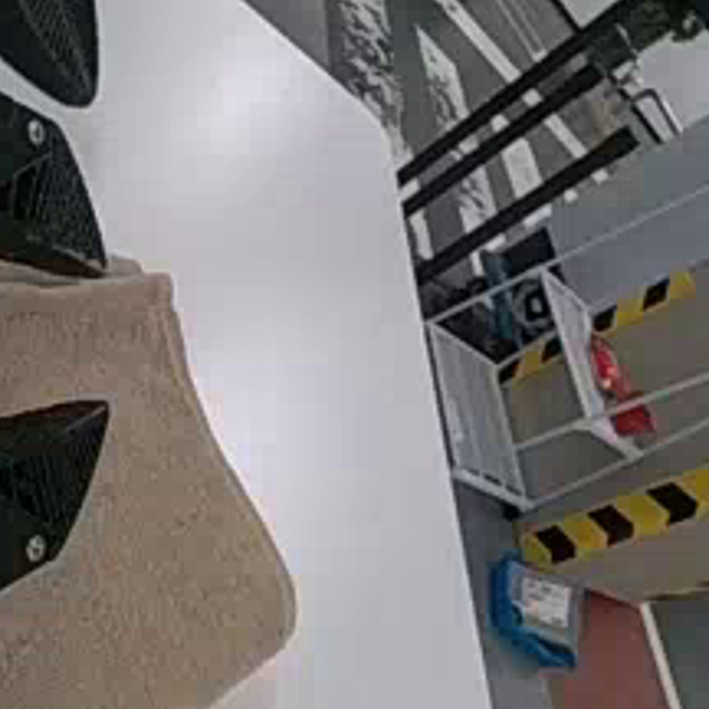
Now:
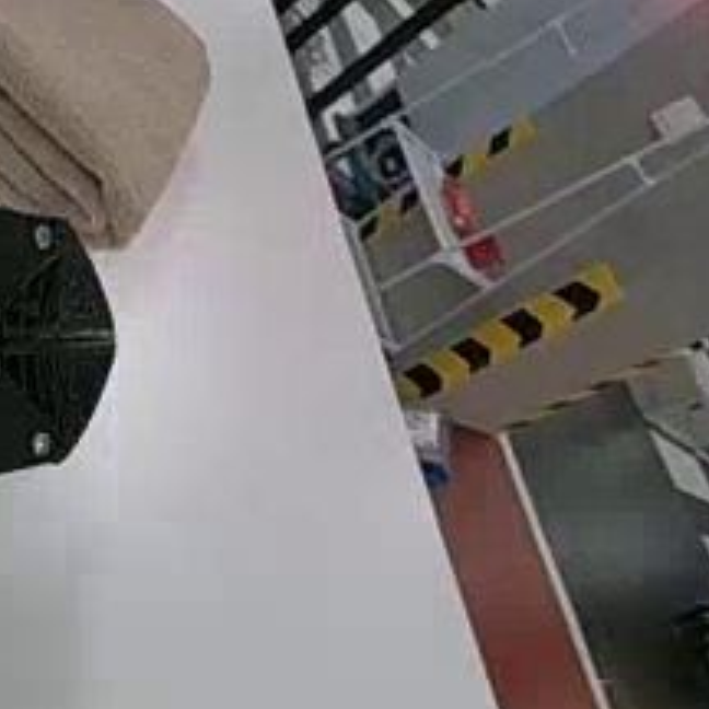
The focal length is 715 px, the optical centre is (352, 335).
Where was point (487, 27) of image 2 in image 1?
[653, 176]
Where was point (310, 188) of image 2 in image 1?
[427, 504]
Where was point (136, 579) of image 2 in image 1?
out of view
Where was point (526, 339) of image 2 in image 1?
[676, 516]
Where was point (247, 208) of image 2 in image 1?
[347, 568]
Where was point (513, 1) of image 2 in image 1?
[677, 148]
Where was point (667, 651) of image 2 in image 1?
out of view
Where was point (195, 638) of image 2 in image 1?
out of view
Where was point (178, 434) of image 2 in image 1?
out of view
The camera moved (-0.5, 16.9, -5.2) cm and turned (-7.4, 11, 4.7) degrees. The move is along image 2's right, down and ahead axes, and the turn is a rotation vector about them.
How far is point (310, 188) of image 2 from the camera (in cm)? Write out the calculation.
In image 1: (427, 504)
Lens distortion: small
With the camera's turn undone = (427, 504) rotated by (7.4, -11, -4.7) degrees = (299, 407)
Parallax in y = 407 − 188 = 219 px
Pixels from centre = 407 − 335 = 72 px
Depth = (focal length × move down − pixels from centre × move ahead) ÷ parallax = (715 × 16.9 − 72 × (-5.2)) ÷ 219 = (12083.5 − (-374.4)) ÷ 219 = 12457.9 ÷ 219 = 56.9 cm
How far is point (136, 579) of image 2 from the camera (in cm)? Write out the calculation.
In image 1: out of view, so can't triangulate
Estimated depth ≈ 26.8 cm
